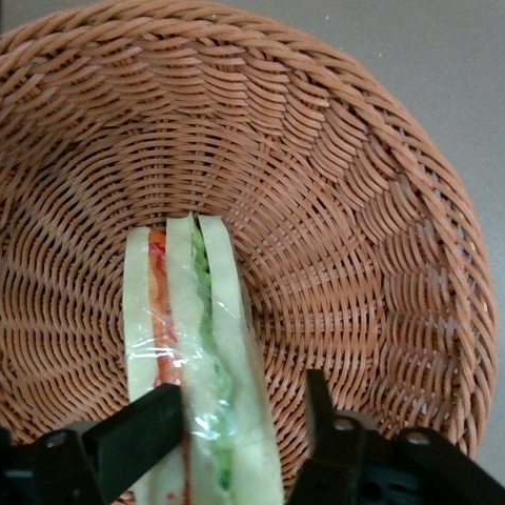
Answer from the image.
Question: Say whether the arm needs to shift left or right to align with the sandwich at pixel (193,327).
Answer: Left

